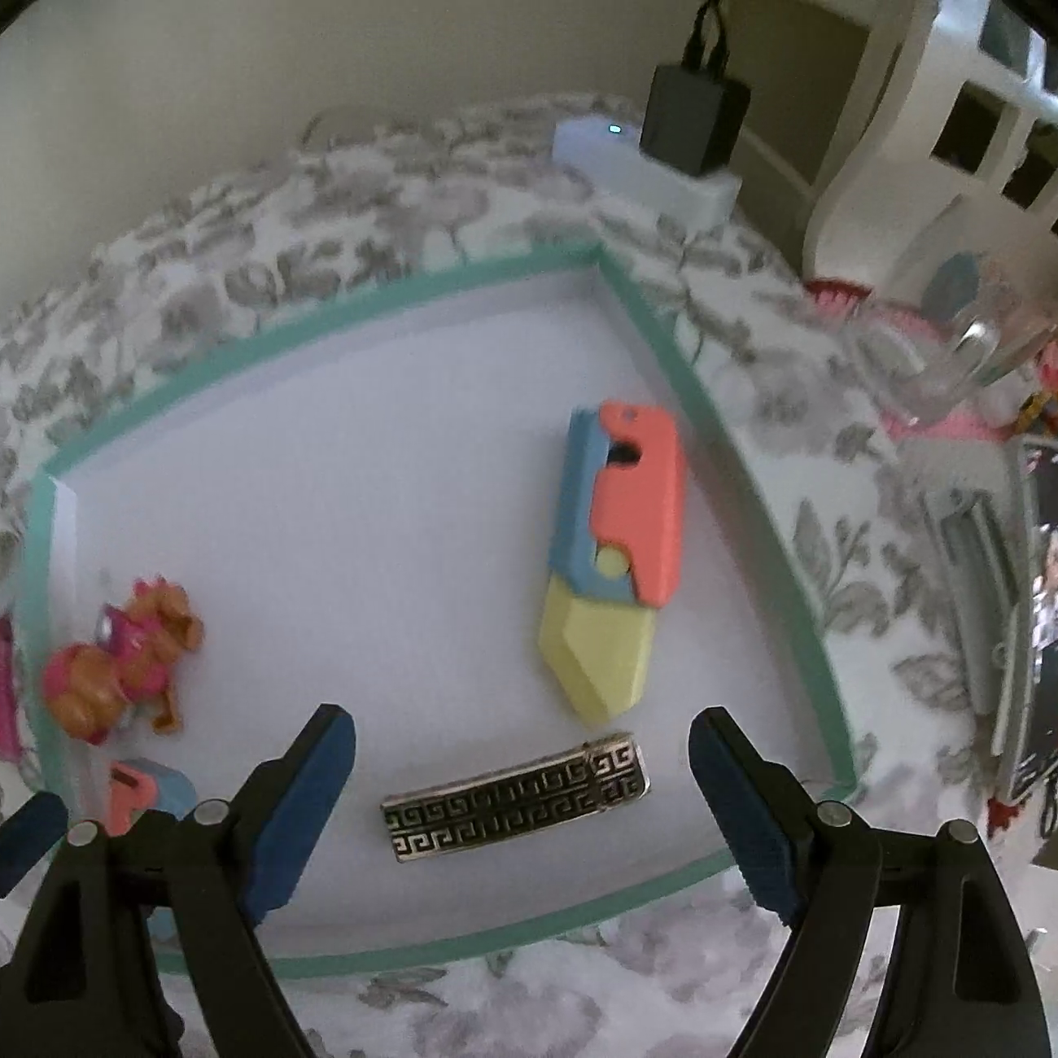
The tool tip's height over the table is 32 millimeters.
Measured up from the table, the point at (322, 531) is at 0 millimeters.
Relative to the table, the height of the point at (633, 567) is 23 millimeters.
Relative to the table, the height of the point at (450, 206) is 0 millimeters.
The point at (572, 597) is 19 millimeters above the table.
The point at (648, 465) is 24 millimeters above the table.
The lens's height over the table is 166 millimeters.
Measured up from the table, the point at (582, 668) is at 17 millimeters.
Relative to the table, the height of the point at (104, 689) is 27 millimeters.
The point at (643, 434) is 23 millimeters above the table.
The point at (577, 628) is 18 millimeters above the table.
